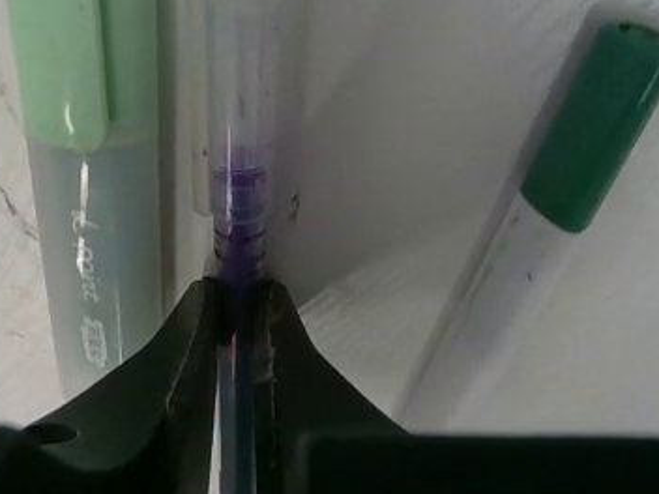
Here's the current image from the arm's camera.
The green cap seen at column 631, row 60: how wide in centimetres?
Around 1.2 cm
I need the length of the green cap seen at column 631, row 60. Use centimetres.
Around 3.2 cm
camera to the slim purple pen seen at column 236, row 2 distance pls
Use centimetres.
Around 11.4 cm
